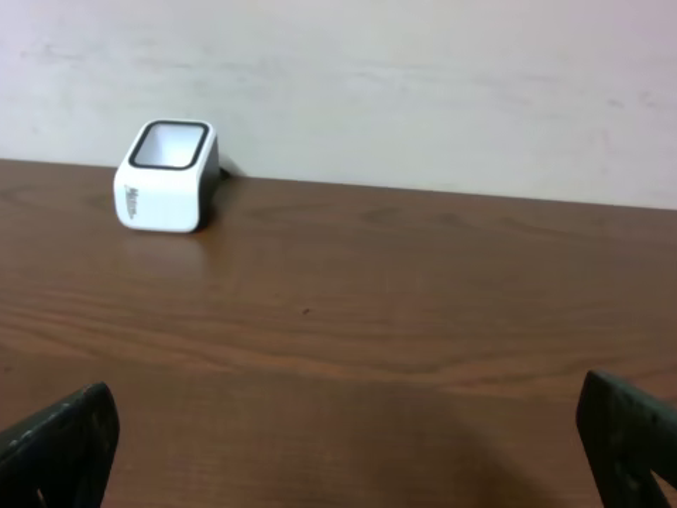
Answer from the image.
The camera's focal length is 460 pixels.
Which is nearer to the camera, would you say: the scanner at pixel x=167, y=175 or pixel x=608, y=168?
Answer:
The scanner at pixel x=167, y=175
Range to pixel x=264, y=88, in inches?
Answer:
21.7 inches
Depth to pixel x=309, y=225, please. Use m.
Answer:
0.508 metres
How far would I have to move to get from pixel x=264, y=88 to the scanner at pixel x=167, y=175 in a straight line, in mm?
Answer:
175 millimetres
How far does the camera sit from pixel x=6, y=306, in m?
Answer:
0.367 metres
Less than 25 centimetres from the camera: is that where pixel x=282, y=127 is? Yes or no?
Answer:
No
